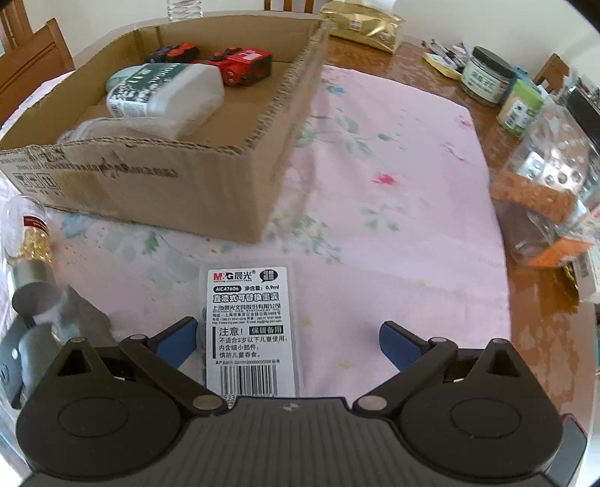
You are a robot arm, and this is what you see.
The z-distance from the camera to the point at (105, 97) is 23.4 cm.
The z-distance from the camera to the point at (71, 226) is 17.3 cm.
The z-distance from the camera to the point at (356, 292) is 16.2 cm.
The z-distance from the camera to the point at (87, 131) is 13.4 cm.
The z-distance from the camera to the point at (99, 123) is 13.9 cm.
The z-distance from the camera to the point at (186, 185) is 12.1 cm.
The point at (485, 73) is at a depth of 25.3 cm.
